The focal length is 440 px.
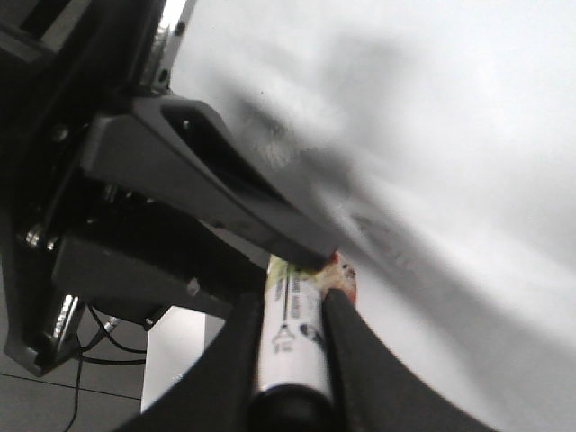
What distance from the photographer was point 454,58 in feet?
0.58

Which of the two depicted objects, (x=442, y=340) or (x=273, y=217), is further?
(x=442, y=340)

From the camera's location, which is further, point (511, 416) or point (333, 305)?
point (511, 416)

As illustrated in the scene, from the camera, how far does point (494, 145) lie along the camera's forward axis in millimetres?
167

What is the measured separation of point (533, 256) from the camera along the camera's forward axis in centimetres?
16.0

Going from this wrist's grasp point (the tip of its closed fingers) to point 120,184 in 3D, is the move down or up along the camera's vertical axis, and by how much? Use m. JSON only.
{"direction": "up", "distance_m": 0.038}

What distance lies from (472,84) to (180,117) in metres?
0.11

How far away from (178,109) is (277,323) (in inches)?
2.84

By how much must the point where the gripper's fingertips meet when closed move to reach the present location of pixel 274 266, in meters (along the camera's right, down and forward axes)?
(-0.006, -0.013, 0.020)

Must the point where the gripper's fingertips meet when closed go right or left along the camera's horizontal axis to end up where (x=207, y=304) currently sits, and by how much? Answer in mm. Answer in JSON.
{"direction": "left", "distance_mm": 28}

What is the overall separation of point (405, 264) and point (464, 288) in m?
0.04

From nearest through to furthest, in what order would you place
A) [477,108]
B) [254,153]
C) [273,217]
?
1. [273,217]
2. [477,108]
3. [254,153]

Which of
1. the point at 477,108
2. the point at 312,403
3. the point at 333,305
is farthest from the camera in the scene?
the point at 477,108

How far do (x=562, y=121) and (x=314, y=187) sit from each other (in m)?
0.15

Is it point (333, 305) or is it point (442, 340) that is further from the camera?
point (442, 340)

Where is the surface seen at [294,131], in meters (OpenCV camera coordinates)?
(0.002, -0.050, 0.294)

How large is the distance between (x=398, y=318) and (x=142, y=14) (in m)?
0.18

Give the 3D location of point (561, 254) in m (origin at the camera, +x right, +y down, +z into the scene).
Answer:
(0.093, 0.016, 0.153)

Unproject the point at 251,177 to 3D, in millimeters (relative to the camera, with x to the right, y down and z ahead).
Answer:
(-13, -10, 146)

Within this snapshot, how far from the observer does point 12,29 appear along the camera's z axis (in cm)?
11.9

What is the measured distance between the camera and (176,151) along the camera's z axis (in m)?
0.12

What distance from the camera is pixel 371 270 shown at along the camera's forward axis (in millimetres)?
244

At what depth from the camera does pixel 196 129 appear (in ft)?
0.47

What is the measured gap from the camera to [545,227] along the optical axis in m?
0.15

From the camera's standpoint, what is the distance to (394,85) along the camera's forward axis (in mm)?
205

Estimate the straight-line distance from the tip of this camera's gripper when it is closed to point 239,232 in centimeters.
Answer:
3.0

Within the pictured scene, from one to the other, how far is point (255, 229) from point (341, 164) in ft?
0.46
